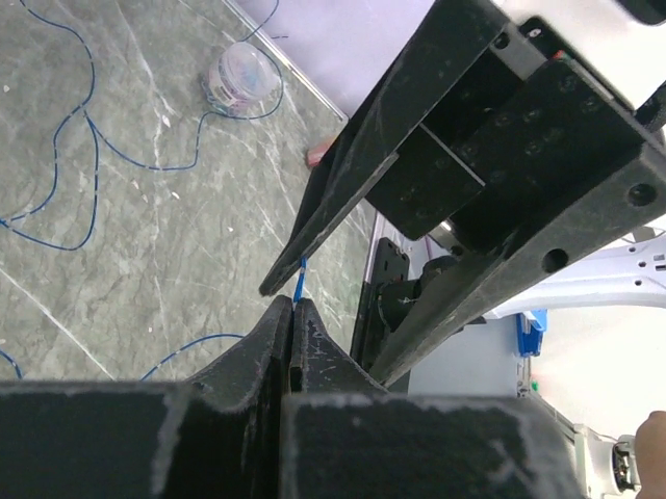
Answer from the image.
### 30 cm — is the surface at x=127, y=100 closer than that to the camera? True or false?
False.

